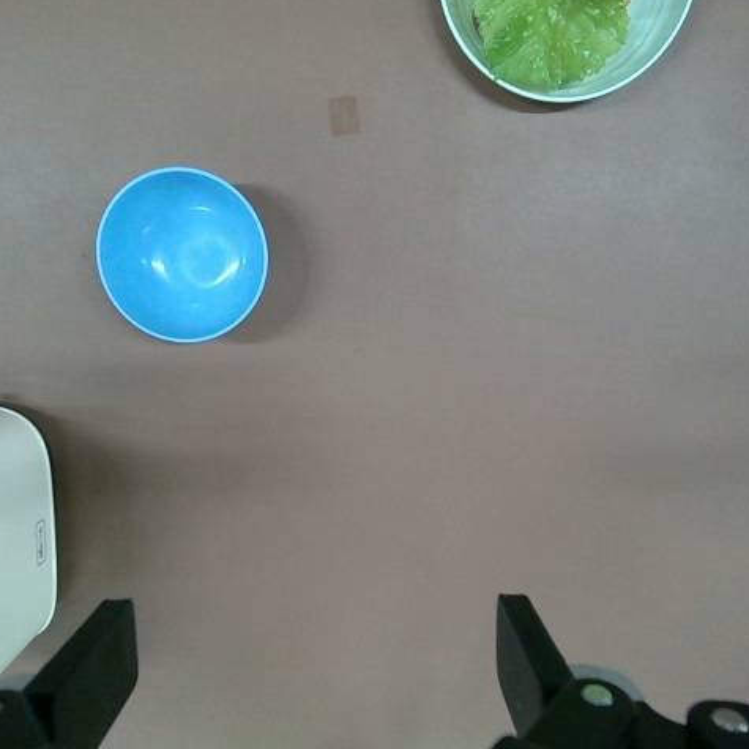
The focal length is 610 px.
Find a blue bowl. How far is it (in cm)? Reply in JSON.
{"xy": [183, 253], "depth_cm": 52.3}
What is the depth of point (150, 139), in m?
0.514
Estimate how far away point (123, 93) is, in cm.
50.7
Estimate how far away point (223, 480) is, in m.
0.569
